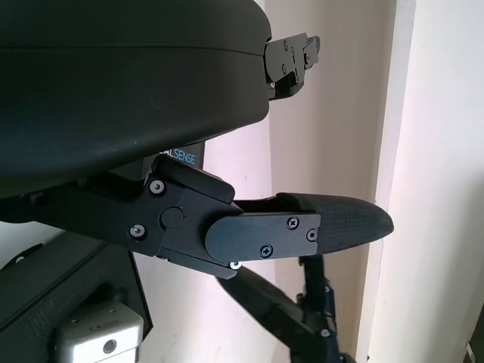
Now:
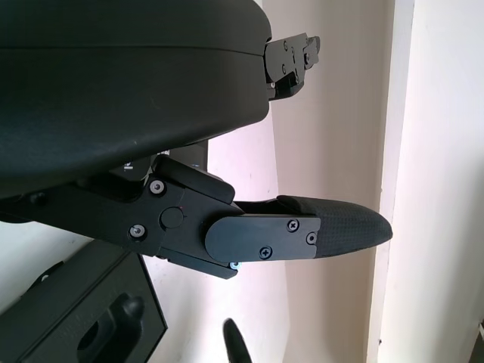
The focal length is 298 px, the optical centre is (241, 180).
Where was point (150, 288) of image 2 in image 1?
[135, 279]
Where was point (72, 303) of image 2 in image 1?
[48, 286]
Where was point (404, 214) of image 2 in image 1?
[398, 226]
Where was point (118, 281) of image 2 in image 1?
[101, 268]
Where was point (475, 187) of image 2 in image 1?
[469, 201]
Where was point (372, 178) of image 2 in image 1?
[367, 188]
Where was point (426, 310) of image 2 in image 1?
[415, 326]
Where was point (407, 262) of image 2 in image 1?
[398, 276]
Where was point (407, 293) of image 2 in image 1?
[397, 307]
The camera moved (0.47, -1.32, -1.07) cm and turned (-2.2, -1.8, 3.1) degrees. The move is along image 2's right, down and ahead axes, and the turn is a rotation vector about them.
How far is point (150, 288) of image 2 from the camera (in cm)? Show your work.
Same point in image 1: (135, 279)
Lens distortion: small
Corrected for the turn = (135, 279) rotated by (2.2, 1.8, -3.1) degrees = (152, 271)
Shift in y = 271 − 288 = -17 px
Pixels from centre = 271 − 180 = 91 px
Depth = (focal length × move down − pixels from centre × move ahead) ÷ shift = (298 × (-1.32) − 91 × (-1.07)) ÷ (-17) = (-393.36 − (-97.37)) ÷ (-17) = -295.99 ÷ (-17) = 17.4 cm
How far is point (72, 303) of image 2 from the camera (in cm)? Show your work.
Same point in image 1: (48, 286)
Lens distortion: small
Corrected for the turn = (48, 286) rotated by (2.2, 1.8, -3.1) degrees = (69, 281)
Shift in y = 281 − 303 = -22 px
Pixels from centre = 281 − 180 = 101 px
Depth = (focal length × move down − pixels from centre × move ahead) ÷ shift = (298 × (-1.32) − 101 × (-1.07)) ÷ (-22) = (-393.36 − (-108.07)) ÷ (-22) = -285.29 ÷ (-22) = 13.0 cm
